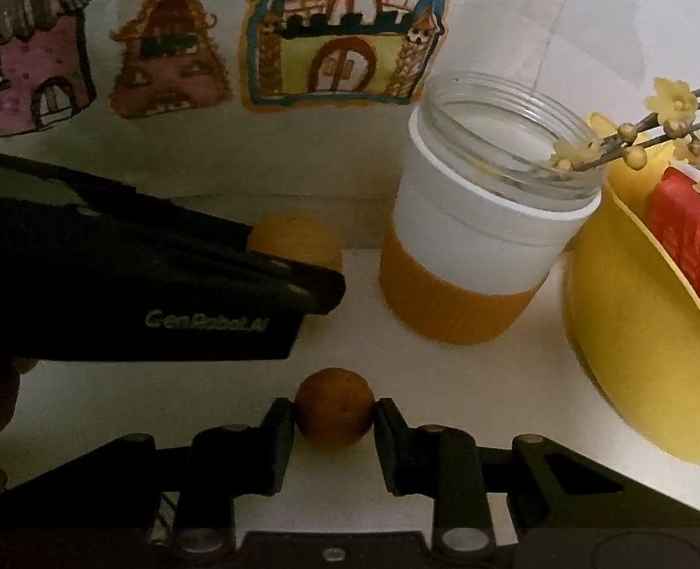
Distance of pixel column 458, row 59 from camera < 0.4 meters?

Yes

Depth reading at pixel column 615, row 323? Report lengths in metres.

0.174

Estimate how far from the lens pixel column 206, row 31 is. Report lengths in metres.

0.143

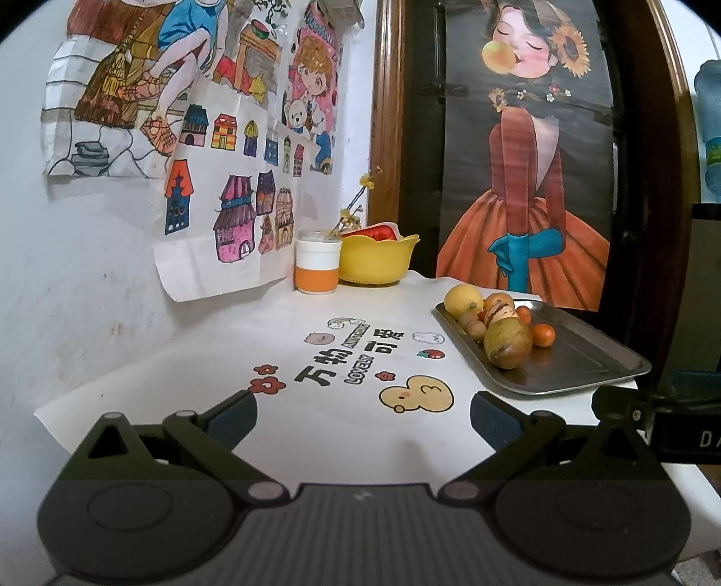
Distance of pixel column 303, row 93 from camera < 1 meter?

Yes

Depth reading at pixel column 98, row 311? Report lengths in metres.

0.225

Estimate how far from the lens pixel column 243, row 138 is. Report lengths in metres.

0.367

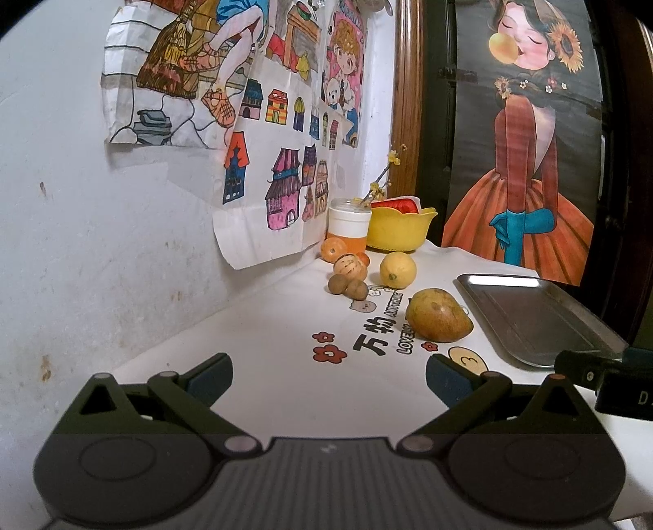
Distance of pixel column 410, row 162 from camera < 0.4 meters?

No

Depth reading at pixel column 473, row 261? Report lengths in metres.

0.668

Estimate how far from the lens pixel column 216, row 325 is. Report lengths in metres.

0.290

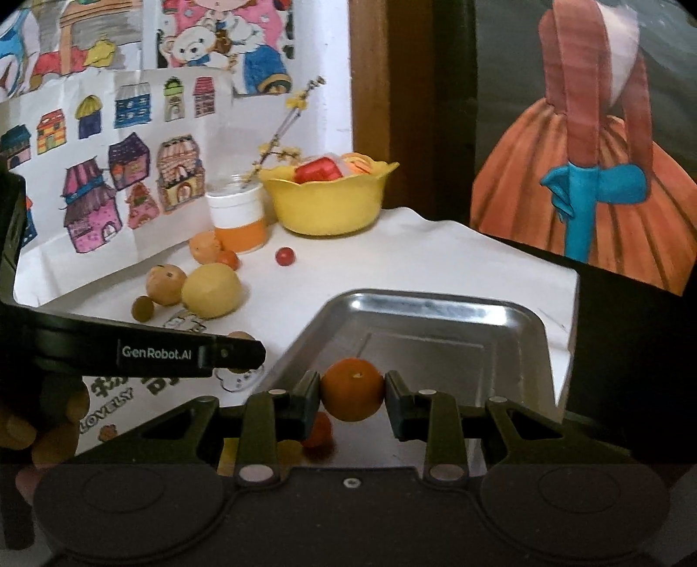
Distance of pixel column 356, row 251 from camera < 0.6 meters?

Yes

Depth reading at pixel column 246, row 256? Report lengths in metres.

0.446

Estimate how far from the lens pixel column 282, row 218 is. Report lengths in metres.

0.480

